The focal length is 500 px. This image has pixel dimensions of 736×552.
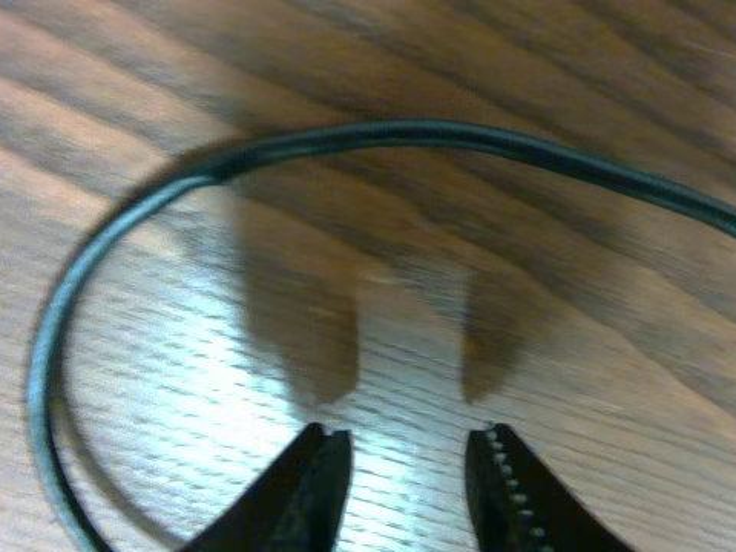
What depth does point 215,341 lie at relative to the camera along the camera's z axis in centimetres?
10.1

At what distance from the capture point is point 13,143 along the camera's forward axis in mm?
90

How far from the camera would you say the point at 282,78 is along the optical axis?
0.09 metres

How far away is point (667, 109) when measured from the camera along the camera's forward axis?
8.5 cm

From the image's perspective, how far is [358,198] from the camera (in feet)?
0.30

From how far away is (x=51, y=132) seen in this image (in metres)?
0.09

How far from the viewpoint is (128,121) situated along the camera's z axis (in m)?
0.09

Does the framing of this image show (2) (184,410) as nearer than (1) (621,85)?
No

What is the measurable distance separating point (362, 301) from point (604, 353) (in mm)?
52

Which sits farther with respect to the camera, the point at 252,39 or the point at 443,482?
the point at 443,482

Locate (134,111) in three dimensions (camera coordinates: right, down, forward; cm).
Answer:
(-3.9, -2.8, 8.8)

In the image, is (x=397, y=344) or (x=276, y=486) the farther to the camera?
(x=397, y=344)

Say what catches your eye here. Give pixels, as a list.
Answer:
- black cable (436, 137)

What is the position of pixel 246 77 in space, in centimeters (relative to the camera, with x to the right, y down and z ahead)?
(-2.0, -3.3, 8.5)

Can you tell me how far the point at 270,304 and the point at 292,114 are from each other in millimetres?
36

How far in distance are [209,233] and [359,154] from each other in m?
0.03

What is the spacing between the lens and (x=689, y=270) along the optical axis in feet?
0.31
